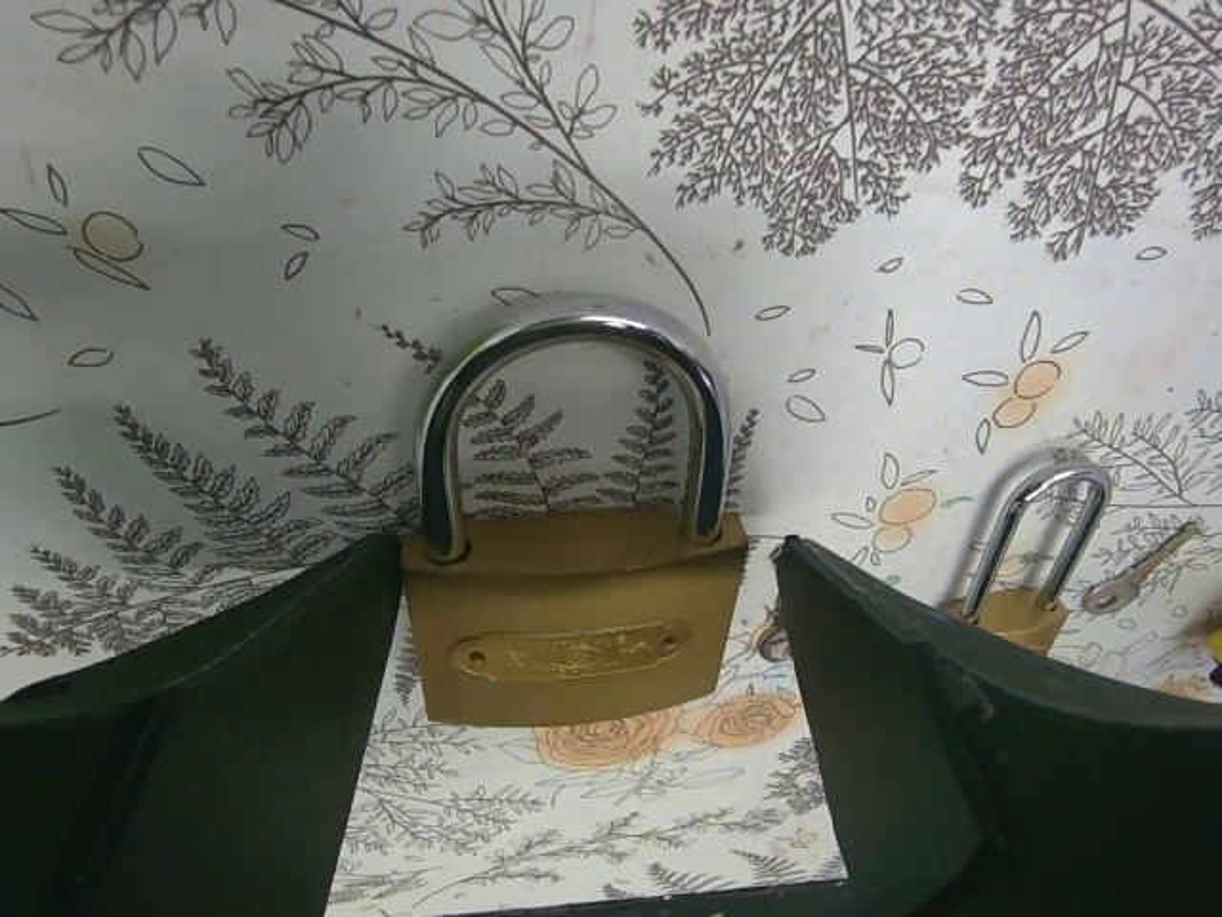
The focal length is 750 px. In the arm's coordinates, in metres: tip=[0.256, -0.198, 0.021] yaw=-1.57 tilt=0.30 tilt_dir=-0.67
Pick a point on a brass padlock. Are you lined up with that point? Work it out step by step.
Brass padlock: pixel (554, 619)
Going straight down, the gripper lands at: (589, 556)
Gap right in the picture ≈ -0.008 m
Gap up in the picture ≈ -0.007 m
Picture right, in the arm's axes = (cos(yaw), sin(yaw)) = (cos(-1.57), sin(-1.57)) = (0.001, -1.000)
Picture up, in the arm's axes = (-sin(yaw), cos(yaw)) = (1.000, 0.001)
Move = gap right × picture right + gap up × picture up = -0.008 × (0.001, -1.000) + (-0.007) × (1.000, 0.001) = (-0.007, 0.008) m
New position = tip + move = (0.256, -0.198) + (-0.007, 0.008) = (0.249, -0.190) m
Length of the move = √((-0.007)² + 0.008²) = 0.011 m
Lined up (within 0.02 m)? 0.011 < 0.02, so yes
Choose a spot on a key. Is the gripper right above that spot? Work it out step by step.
Key: pixel (1114, 593)
Going straight down, the gripper lands at: (589, 556)
Gap right in the picture ≈ 0.144 m
Gap up in the picture ≈ -0.042 m
Picture right, in the arm's axes = (cos(yaw), sin(yaw)) = (cos(-1.57), sin(-1.57)) = (0.001, -1.000)
Picture up, in the arm's axes = (-sin(yaw), cos(yaw)) = (1.000, 0.001)
Move = gap right × picture right + gap up × picture up = 0.144 × (0.001, -1.000) + (-0.042) × (1.000, 0.001) = (-0.042, -0.144) m
New position = tip + move = (0.256, -0.198) + (-0.042, -0.144) = (0.214, -0.342) m
Length of the move = √((-0.042)² + (-0.144)²) = 0.150 m
Lined up (within 0.02 m)? 0.150 ≥ 0.02, so no
